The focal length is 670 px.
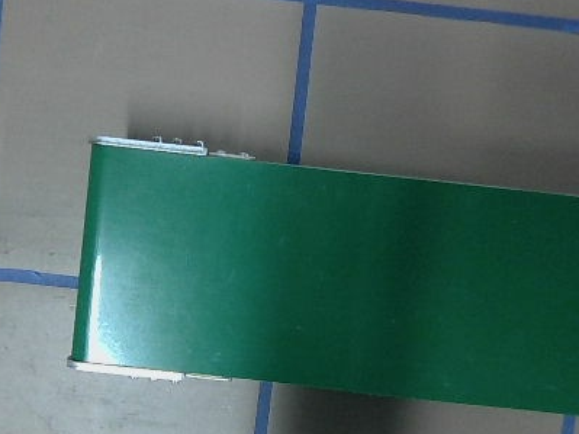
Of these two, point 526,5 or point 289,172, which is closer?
point 289,172

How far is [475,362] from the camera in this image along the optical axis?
0.460 meters

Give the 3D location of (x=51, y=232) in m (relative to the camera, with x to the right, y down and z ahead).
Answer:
(-0.188, 0.012, 0.518)

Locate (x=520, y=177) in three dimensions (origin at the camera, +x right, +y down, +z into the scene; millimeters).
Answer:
(179, -30, 538)

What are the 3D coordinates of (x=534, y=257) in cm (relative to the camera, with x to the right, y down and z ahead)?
(16.4, 2.8, 46.3)

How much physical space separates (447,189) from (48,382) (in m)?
0.339

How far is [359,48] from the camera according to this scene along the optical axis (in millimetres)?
530

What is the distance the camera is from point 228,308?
451 millimetres

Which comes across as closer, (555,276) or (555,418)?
(555,276)

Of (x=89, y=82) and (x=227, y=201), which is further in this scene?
(x=89, y=82)

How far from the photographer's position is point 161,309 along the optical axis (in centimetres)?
44.8

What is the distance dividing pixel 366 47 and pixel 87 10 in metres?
0.217

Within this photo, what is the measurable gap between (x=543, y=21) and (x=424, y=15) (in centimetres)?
9.1

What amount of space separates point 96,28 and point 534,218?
35.1 cm

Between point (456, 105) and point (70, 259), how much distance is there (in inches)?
12.78

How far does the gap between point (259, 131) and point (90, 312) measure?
190mm

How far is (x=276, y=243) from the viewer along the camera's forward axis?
1.485 ft

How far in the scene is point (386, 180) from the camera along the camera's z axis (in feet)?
1.499

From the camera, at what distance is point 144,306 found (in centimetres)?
44.7

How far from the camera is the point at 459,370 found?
0.459m

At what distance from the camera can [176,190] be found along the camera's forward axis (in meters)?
0.448
